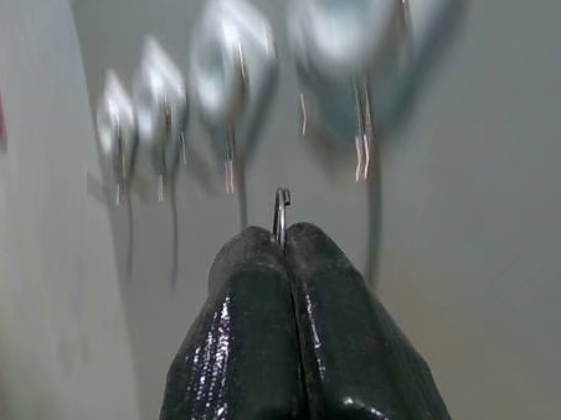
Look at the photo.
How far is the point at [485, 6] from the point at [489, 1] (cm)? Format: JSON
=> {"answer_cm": 0.1}
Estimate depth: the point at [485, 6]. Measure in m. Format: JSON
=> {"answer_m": 0.094}
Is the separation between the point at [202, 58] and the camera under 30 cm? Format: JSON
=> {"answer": true}
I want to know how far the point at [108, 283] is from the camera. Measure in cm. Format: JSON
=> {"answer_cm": 33.3}
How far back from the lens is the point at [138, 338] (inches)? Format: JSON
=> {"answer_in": 11.6}
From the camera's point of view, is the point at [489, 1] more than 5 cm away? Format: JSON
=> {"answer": true}
